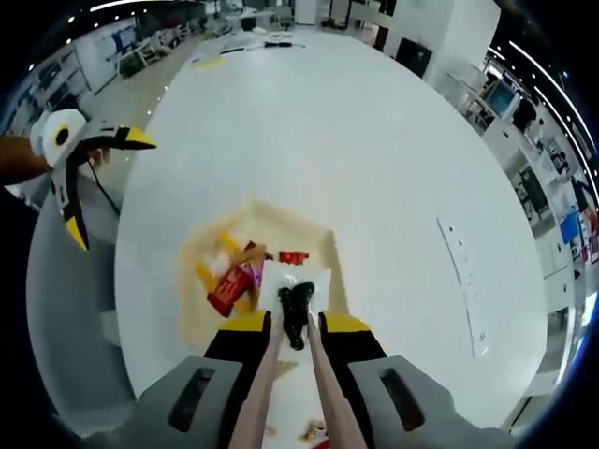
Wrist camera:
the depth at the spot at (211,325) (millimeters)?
210mm
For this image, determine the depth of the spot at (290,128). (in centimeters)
37.1cm
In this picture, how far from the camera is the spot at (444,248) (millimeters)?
281mm
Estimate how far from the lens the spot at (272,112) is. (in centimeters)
39.4cm
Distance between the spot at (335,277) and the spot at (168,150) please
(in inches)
15.9in
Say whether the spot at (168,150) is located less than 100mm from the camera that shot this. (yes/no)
no
